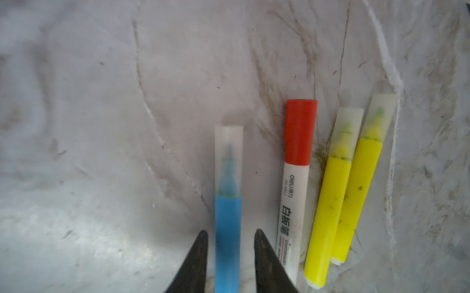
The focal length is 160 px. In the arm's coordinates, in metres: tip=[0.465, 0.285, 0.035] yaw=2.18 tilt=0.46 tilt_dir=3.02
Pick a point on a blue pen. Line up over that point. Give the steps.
Blue pen: at (228, 223)
Going straight down, the gripper lands at: (229, 238)
Offset right in the picture ≈ -0.001 m
Offset up in the picture ≈ 0.011 m
Picture right, in the arm's axes = (cos(yaw), sin(yaw)) = (cos(2.18), sin(2.18)) = (-0.572, 0.820)
Picture up, in the arm's axes = (-sin(yaw), cos(yaw)) = (-0.820, -0.572)
Move = offset right × picture right + offset up × picture up = -0.001 × (-0.572, 0.820) + 0.011 × (-0.820, -0.572) = (-0.008, -0.007) m
New position = tip + move = (0.465, 0.285) + (-0.008, -0.007) = (0.457, 0.278) m
Length of the move = √((-0.008)² + (-0.007)²) = 0.011 m
Lined up before the move (within 0.02 m)? 0.011 < 0.02, so yes
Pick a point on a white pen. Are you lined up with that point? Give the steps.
White pen: at (292, 203)
Going straight down, the gripper lands at: (229, 238)
Offset right in the picture ≈ 0.044 m
Offset up in the picture ≈ 0.014 m
Picture right, in the arm's axes = (cos(yaw), sin(yaw)) = (cos(2.18), sin(2.18)) = (-0.572, 0.820)
Picture up, in the arm's axes = (-sin(yaw), cos(yaw)) = (-0.820, -0.572)
Move = offset right × picture right + offset up × picture up = 0.044 × (-0.572, 0.820) + 0.014 × (-0.820, -0.572) = (-0.037, 0.028) m
New position = tip + move = (0.465, 0.285) + (-0.037, 0.028) = (0.428, 0.313) m
Length of the move = √((-0.037)² + 0.028²) = 0.046 m
Lined up (within 0.02 m)? 0.046 ≥ 0.02, so no
